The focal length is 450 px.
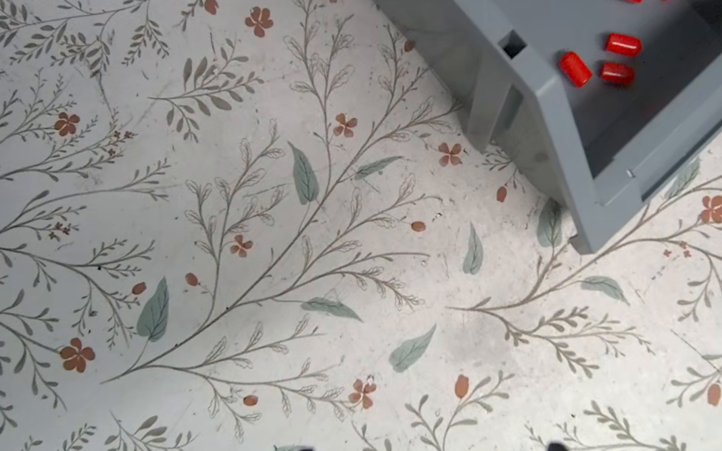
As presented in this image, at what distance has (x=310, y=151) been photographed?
269 millimetres

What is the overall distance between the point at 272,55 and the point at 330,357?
0.549ft

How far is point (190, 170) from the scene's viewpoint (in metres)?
0.281

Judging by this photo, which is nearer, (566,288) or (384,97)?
(566,288)

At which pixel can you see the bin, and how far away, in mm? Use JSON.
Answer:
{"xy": [545, 124], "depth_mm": 144}

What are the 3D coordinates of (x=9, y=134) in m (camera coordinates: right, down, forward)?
(-0.207, -0.052, 0.304)

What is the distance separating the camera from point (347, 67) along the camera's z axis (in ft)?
0.879

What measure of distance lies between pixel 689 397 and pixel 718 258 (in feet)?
0.234

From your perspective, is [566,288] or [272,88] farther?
[272,88]

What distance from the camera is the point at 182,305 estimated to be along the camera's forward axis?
0.906 ft

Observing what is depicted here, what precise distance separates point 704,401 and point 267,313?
24.0 centimetres

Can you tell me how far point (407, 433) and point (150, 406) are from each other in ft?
0.476

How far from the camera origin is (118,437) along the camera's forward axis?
0.278 meters

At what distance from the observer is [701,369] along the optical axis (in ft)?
0.725

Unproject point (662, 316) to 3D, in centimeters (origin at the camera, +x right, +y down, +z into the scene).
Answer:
(16.3, 4.6, 22.6)

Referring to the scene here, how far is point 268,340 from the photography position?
266 mm

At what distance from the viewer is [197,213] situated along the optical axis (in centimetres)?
27.9

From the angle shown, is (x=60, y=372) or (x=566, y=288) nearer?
(x=566, y=288)
